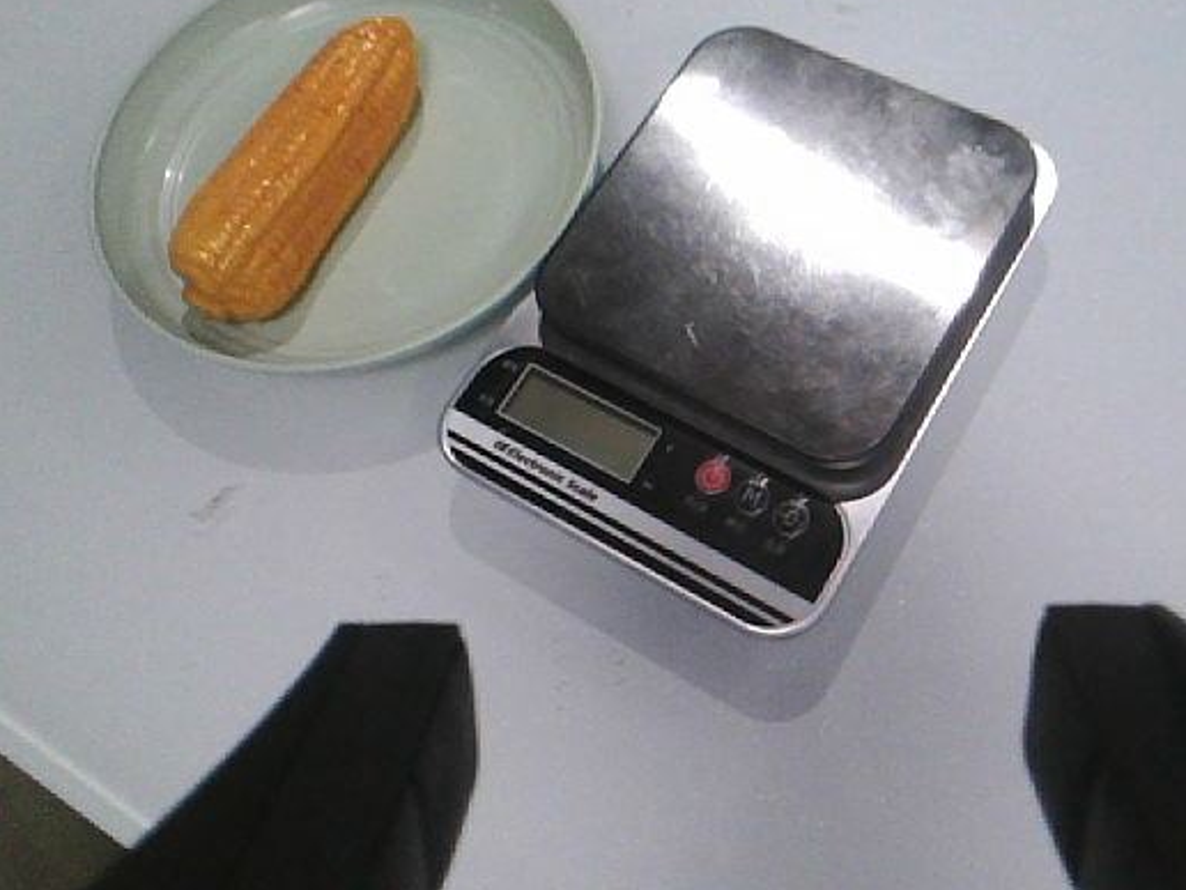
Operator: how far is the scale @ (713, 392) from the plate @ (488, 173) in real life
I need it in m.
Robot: 0.150 meters
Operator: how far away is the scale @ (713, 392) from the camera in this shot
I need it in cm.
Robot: 36.5 centimeters
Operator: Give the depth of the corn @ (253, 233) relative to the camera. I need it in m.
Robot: 0.401 meters
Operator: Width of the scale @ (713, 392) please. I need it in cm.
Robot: 14.2 centimeters
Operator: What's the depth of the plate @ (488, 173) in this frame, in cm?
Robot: 44.9 centimeters
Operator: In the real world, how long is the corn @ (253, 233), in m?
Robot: 0.133 meters
